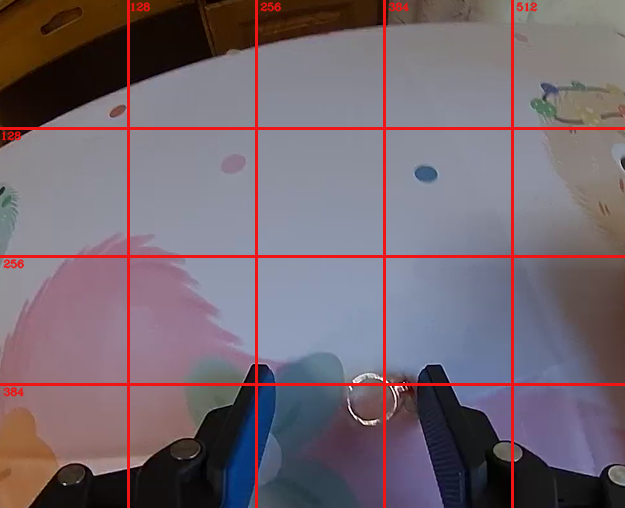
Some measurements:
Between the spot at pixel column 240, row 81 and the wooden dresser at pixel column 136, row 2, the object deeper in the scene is the wooden dresser at pixel column 136, row 2.
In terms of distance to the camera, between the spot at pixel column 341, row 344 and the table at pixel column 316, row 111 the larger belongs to the table at pixel column 316, row 111.
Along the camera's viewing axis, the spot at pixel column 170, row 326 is 14.5 centimetres out.
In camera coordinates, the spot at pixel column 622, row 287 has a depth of 13.1 centimetres.
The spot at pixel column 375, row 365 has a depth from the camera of 12.9 centimetres.
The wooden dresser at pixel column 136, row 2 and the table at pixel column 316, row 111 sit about 58.5 centimetres from each other.
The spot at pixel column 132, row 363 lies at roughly 13.8 centimetres from the camera.
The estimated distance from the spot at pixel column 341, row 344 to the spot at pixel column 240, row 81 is 17.3 centimetres.
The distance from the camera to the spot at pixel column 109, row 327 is 14.7 centimetres.
